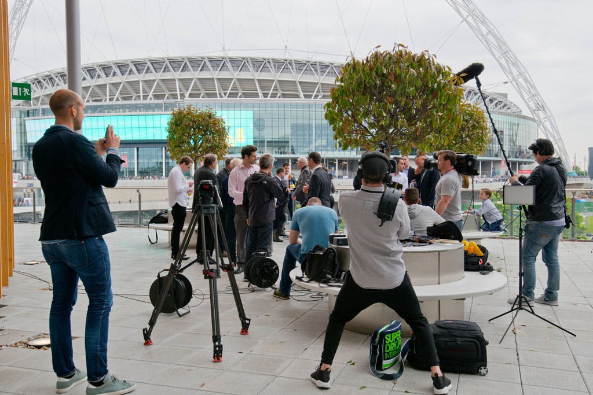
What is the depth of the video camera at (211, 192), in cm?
464.5
